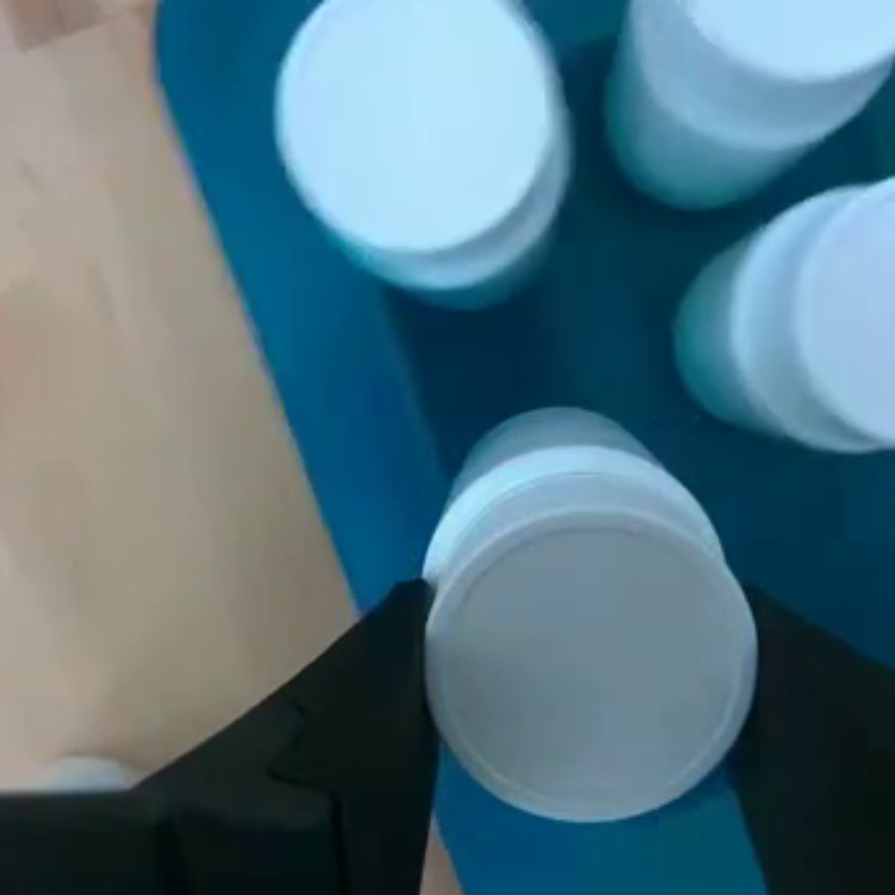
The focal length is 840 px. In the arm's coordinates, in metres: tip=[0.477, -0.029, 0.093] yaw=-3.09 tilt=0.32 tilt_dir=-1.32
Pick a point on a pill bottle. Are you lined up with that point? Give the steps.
Pill bottle: at (590, 652)
Spot straight below the gripper: (577, 620)
Offset right in the picture: about 0.001 m
Offset up in the picture: about 0.000 m
Picture right, in the arm's axes = (cos(yaw), sin(yaw)) = (cos(-3.09), sin(-3.09)) = (-0.999, -0.052)
Picture up, in the arm's axes = (-sin(yaw), cos(yaw)) = (0.052, -0.999)
Move = offset right * picture right + offset up * picture up = 0.001 * (-0.999, -0.052) + 0.000 * (0.052, -0.999) = (-0.001, 0.000) m
Goal = tip + move = (0.477, -0.029) + (-0.001, 0.000) = (0.476, -0.029) m
Distance to move = sqrt((-0.001)^2 + 0.000^2) = 0.001 m
Lined up (within 0.02 m)? 0.001 < 0.02, so yes
